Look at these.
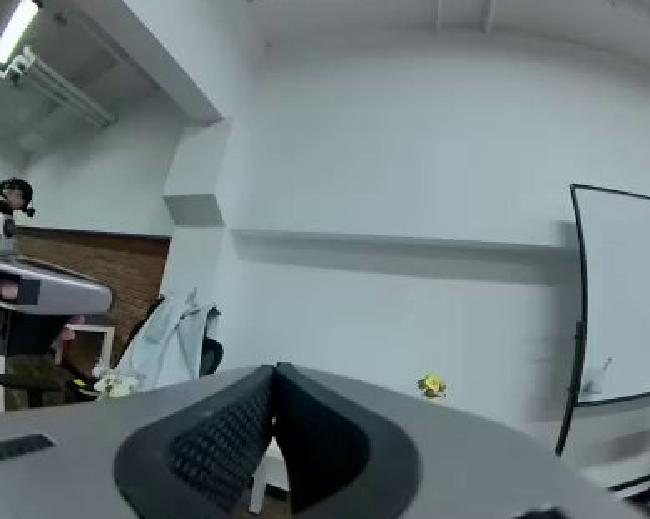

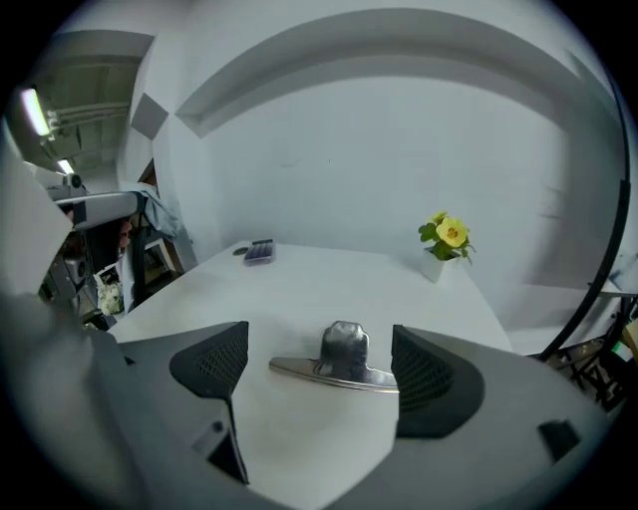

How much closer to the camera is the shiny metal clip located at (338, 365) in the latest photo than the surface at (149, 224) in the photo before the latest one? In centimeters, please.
136 centimetres
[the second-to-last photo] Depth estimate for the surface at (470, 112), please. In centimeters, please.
124 centimetres
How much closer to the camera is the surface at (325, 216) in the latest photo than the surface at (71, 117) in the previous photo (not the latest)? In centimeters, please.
170 centimetres
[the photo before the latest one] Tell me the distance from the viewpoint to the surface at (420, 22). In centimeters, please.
145 centimetres
